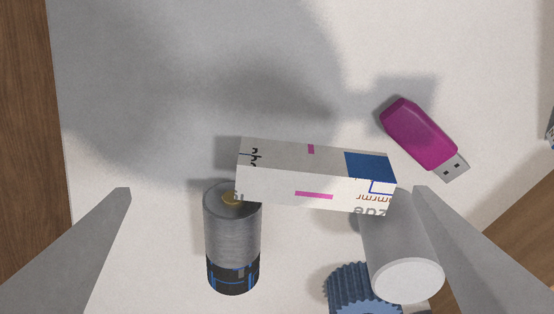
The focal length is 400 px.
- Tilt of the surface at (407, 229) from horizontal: 90°
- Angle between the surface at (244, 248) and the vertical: 60°
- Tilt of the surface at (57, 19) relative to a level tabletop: 0°
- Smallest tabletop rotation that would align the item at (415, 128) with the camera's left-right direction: 43°
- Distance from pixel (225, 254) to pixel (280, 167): 4.9 cm
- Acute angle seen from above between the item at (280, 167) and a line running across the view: 7°
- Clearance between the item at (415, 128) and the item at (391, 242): 1.5 cm
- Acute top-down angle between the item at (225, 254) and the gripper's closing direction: 87°
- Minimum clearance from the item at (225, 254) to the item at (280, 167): 0.5 cm
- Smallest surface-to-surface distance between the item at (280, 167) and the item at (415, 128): 0.8 cm
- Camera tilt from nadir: 35°
